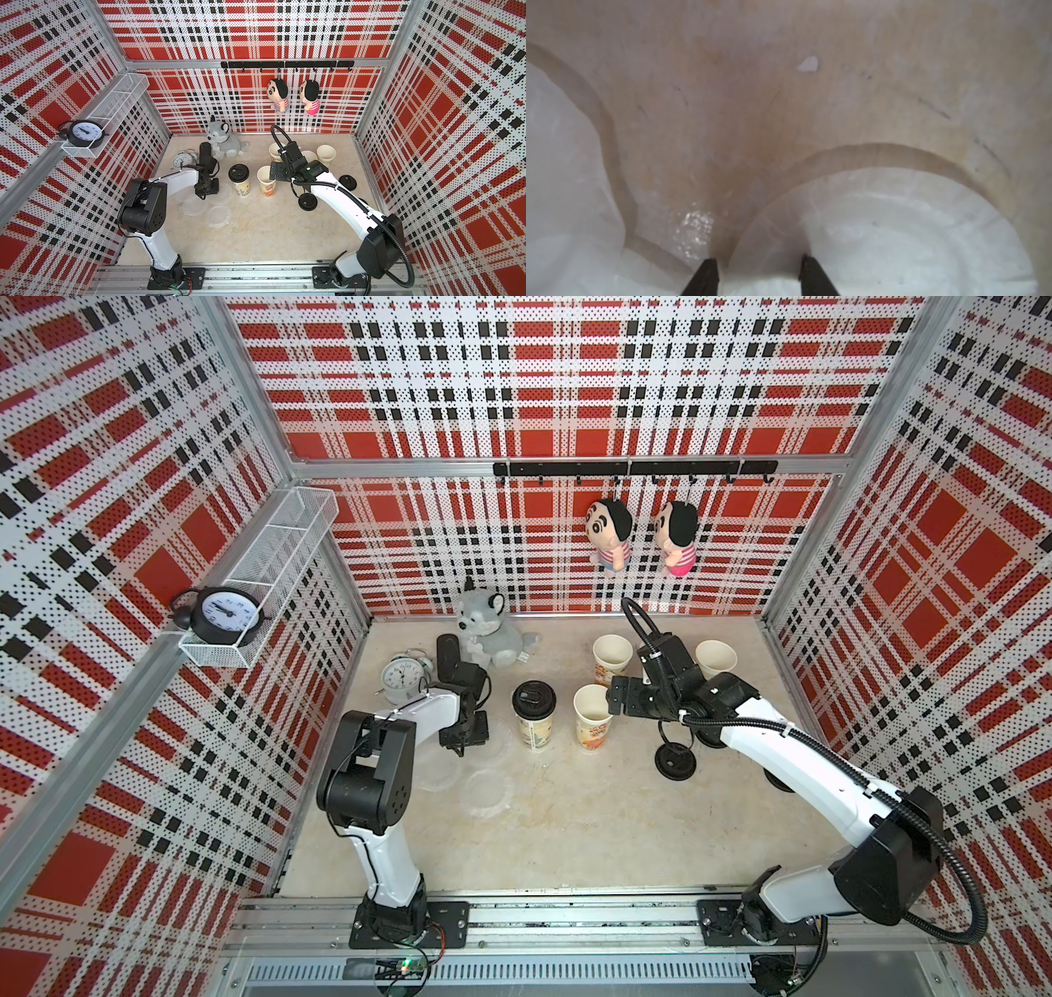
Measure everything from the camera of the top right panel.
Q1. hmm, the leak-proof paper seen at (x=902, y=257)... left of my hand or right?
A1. right

